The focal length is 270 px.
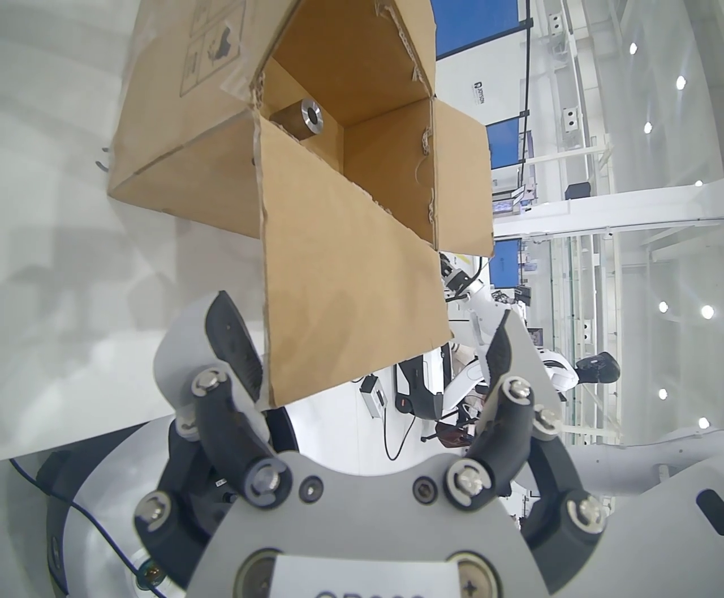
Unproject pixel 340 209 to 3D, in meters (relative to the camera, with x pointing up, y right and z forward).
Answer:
(0.052, -0.016, 0.157)

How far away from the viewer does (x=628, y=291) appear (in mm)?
5236

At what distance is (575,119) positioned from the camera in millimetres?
4680

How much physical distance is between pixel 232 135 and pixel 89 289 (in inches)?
6.23

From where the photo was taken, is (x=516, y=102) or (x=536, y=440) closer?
(x=536, y=440)

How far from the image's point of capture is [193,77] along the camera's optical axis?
130 mm

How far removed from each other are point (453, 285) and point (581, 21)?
702.7 cm

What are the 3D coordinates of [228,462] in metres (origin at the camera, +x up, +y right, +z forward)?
(-0.040, -0.034, 0.064)

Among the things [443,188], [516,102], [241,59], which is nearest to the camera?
[241,59]

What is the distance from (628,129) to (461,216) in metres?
6.618

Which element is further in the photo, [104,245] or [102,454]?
[102,454]

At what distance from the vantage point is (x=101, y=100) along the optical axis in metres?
0.181

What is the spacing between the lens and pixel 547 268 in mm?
5800

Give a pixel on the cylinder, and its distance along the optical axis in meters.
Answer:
(306, 116), 0.298 meters

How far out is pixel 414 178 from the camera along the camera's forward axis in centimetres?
39.2

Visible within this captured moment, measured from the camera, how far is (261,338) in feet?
0.988

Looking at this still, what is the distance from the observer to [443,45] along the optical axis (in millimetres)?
2457

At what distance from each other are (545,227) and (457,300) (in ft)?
17.980
